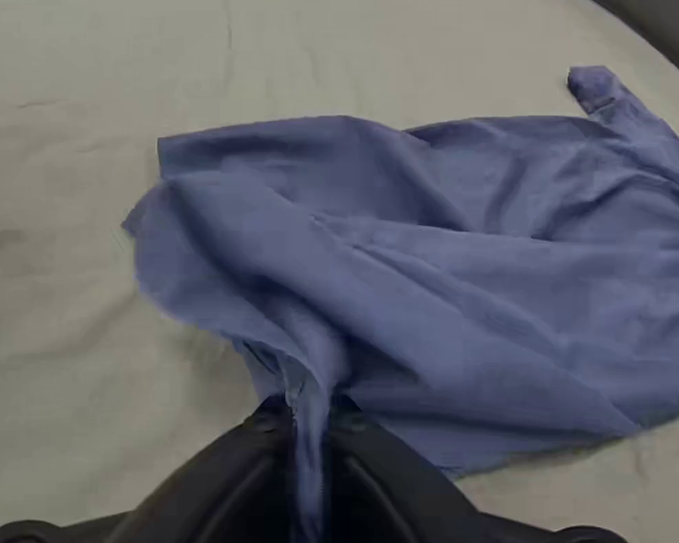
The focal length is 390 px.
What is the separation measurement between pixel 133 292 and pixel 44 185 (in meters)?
0.14

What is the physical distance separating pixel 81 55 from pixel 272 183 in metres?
0.35

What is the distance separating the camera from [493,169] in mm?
274

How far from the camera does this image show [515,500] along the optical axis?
18.2cm

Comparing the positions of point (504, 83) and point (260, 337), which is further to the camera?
point (504, 83)

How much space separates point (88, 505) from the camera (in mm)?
150

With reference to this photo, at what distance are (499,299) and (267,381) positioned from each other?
0.12m

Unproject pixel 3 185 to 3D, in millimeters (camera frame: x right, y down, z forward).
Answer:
(-282, -66, 240)

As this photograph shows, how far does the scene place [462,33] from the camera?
478mm

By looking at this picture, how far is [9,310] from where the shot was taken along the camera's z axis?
19.2 centimetres

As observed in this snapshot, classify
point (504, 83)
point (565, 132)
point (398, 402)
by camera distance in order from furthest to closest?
point (504, 83), point (565, 132), point (398, 402)

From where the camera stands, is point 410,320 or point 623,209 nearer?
point 410,320

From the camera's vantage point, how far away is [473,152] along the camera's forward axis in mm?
290

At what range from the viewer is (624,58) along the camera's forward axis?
0.59m

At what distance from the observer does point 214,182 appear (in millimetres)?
200

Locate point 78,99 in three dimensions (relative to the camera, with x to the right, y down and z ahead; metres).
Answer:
(-0.262, -0.169, 0.306)

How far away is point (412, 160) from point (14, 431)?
0.989ft

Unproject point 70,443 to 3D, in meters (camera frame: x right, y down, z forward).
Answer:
(-0.140, 0.097, 0.164)

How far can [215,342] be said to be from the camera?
0.21m

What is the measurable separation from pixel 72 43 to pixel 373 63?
1.296ft

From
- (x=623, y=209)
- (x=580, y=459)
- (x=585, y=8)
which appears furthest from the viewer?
(x=585, y=8)

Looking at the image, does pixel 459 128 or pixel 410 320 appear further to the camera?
pixel 459 128

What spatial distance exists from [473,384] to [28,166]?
36.4 centimetres
